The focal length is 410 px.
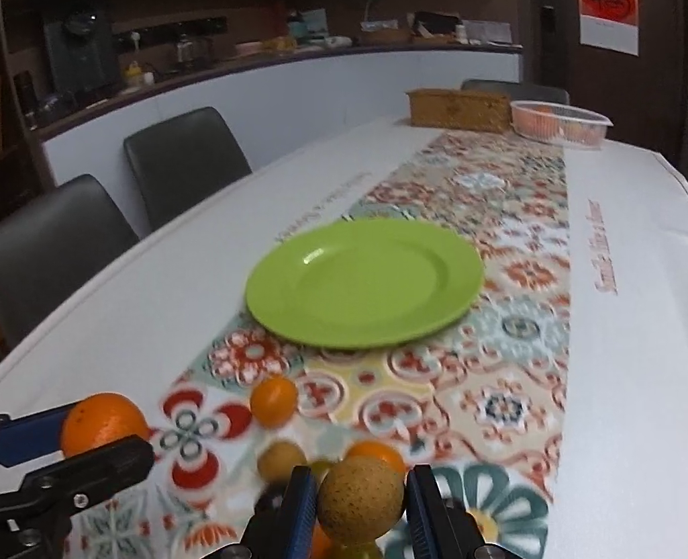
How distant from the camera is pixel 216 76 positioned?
1279 mm

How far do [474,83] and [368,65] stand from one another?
87.2 centimetres

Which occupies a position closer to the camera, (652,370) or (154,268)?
(652,370)

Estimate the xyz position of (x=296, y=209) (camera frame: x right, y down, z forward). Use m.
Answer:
(-0.069, -0.103, 0.597)

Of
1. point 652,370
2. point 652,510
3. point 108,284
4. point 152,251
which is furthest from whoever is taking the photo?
point 152,251

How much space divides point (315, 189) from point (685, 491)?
0.62m

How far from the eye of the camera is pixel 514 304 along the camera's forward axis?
0.34m

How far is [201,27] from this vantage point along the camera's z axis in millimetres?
1612

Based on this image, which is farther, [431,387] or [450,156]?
[450,156]

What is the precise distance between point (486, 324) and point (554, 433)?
0.12 metres

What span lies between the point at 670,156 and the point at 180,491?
2619 millimetres

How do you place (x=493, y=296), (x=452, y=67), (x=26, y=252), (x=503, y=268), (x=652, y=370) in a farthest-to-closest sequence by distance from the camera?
(x=452, y=67), (x=26, y=252), (x=503, y=268), (x=493, y=296), (x=652, y=370)

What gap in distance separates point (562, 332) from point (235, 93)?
140.9 cm

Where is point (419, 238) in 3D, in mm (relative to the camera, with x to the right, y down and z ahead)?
(78, -45, 432)

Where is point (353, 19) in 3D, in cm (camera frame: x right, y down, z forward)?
(3.4, -150.2, 202.6)

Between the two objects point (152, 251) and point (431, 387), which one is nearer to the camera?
point (431, 387)

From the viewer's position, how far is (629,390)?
0.24m

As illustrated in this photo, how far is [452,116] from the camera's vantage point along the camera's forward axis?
989mm

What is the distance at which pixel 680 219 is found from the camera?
0.50m

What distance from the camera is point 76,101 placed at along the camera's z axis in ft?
2.87

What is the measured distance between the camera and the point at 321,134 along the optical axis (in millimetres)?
1889

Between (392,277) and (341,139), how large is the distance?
2.231 feet

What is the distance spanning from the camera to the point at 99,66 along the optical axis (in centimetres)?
116.7
